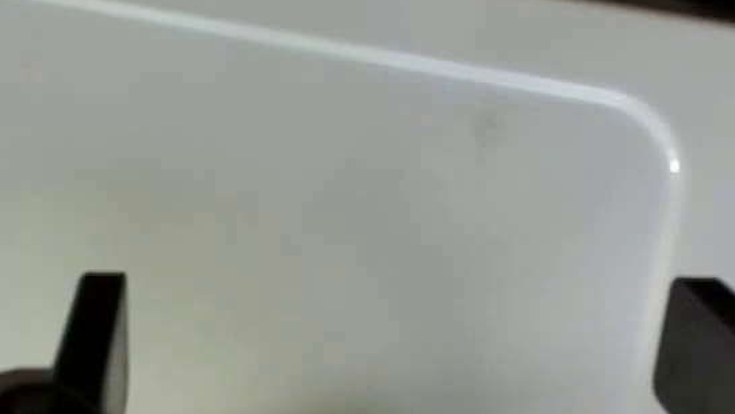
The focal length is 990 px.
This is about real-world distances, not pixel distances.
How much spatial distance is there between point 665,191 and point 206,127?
7.45 inches

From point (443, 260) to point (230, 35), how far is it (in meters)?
0.13

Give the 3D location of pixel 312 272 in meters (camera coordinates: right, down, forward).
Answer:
(-0.024, 0.028, 0.419)

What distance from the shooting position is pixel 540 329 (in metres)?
0.43

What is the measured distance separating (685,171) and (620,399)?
97 mm

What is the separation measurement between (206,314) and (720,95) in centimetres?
22.7

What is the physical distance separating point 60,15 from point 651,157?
0.25m

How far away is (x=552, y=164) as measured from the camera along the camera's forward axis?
42.6 centimetres

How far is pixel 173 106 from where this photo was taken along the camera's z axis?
413 millimetres

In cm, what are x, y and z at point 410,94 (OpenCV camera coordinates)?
(1.7, -4.7, 42.1)

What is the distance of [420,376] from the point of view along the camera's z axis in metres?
0.42

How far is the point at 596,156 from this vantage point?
42.8 cm

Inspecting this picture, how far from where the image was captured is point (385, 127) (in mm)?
421

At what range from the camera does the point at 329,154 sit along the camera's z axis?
16.50 inches

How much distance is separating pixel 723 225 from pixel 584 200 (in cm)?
5.5

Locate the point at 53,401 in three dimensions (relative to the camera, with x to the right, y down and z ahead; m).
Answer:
(-0.036, 0.023, 0.112)

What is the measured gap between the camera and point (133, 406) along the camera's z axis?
413 mm

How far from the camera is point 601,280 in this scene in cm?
42.9
